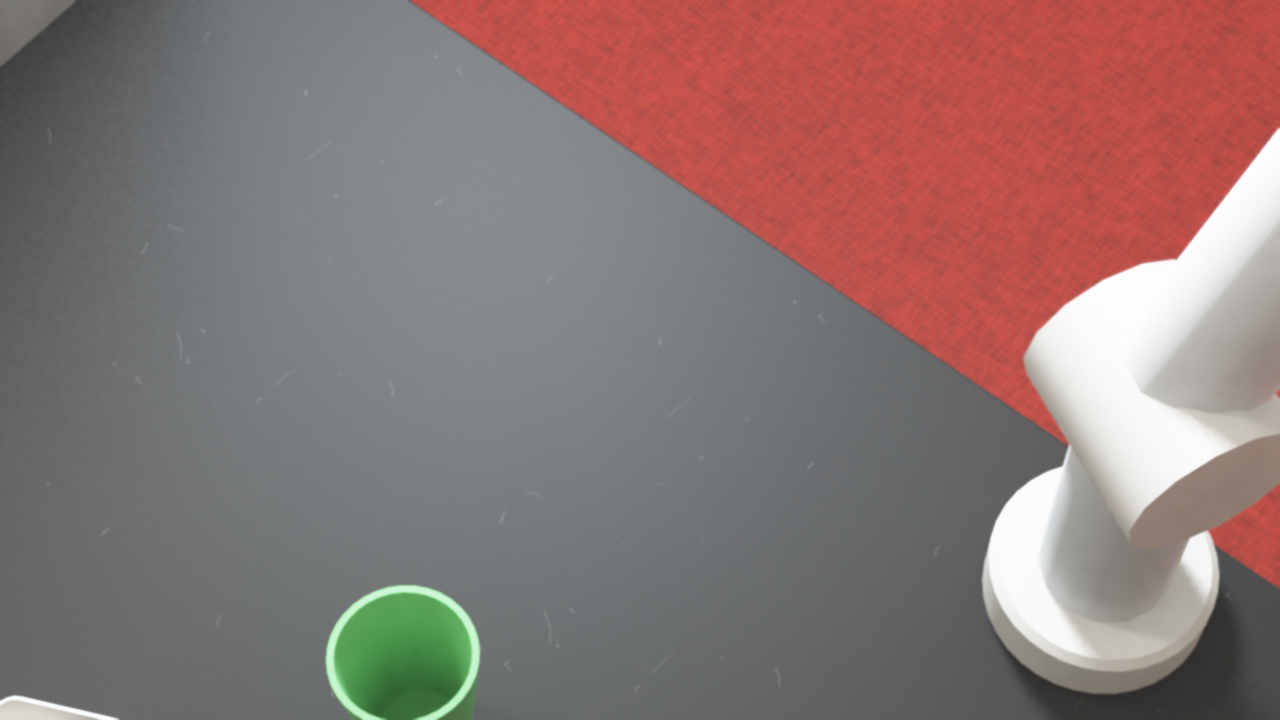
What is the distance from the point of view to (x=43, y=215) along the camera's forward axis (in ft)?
4.303

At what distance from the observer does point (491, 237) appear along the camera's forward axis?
4.276 feet

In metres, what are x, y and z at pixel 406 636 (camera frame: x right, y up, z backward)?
(-0.105, -0.124, -1.136)

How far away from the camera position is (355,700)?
112.6cm

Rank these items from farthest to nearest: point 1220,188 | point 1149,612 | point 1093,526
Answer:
1. point 1220,188
2. point 1149,612
3. point 1093,526

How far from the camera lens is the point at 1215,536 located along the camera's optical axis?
6.485 feet

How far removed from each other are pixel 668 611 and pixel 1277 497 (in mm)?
931

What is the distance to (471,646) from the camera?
1093 millimetres

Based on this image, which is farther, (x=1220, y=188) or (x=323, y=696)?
(x=1220, y=188)

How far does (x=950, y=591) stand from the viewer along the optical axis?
1.204 meters

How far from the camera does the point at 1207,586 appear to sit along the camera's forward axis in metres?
1.167

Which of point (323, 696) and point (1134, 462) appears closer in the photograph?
point (1134, 462)

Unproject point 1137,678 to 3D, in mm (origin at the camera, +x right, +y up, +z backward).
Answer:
(228, -146, -1162)

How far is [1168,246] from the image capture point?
6.912 feet

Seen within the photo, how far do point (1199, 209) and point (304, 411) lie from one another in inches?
42.83

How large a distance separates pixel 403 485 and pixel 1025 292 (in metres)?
0.963

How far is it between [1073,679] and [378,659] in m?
0.318

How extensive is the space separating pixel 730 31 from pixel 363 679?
1.181 metres

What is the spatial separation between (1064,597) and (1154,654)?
4.8 centimetres

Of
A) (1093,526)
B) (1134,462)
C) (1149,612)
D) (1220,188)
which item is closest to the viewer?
(1134,462)

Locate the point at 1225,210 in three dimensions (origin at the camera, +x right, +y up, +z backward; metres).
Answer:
(0.221, 0.056, -0.955)

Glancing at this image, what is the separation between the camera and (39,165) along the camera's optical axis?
1.327 metres
